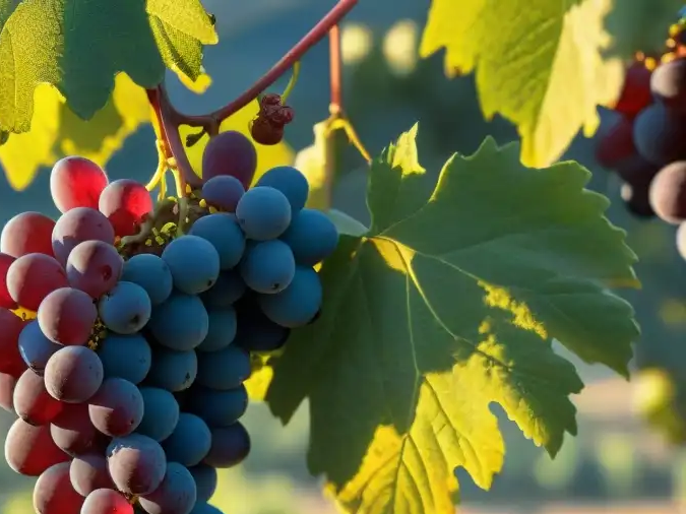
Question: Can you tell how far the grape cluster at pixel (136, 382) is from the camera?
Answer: 18.0 inches.

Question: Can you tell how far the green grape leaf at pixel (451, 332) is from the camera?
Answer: 18.9 inches.

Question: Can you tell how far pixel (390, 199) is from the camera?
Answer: 19.1 inches.

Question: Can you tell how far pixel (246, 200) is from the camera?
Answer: 18.1 inches.

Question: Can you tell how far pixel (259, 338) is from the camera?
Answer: 19.1 inches.

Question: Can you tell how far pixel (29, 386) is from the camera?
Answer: 17.9 inches.

